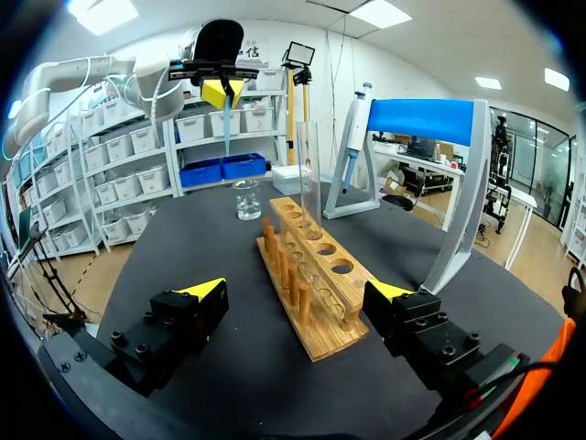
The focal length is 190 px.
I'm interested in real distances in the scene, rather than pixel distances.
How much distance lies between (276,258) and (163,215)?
0.452 metres

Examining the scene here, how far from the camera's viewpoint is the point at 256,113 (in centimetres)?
161.7

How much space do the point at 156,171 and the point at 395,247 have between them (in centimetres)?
194.1

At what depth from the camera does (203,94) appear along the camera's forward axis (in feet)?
0.555

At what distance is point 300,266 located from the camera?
0.900 ft

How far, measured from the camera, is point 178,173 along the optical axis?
1560mm

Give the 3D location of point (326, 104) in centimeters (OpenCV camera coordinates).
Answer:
(40.3, -149.6, 232.3)

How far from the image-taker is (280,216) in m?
0.277

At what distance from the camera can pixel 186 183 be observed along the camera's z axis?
161.3cm

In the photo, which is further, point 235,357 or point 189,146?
point 189,146

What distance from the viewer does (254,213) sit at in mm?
452

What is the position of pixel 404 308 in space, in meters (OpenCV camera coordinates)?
(0.042, 0.037, 0.061)

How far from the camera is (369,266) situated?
0.286m

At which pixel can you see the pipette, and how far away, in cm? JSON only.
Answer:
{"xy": [354, 128], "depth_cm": 32.2}

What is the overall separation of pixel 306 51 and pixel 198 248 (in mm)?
1889

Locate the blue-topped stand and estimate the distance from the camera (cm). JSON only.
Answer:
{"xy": [421, 120], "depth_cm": 22.1}

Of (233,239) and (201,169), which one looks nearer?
(233,239)

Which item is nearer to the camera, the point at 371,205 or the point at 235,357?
the point at 235,357

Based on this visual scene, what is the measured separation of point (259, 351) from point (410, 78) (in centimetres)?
441.7
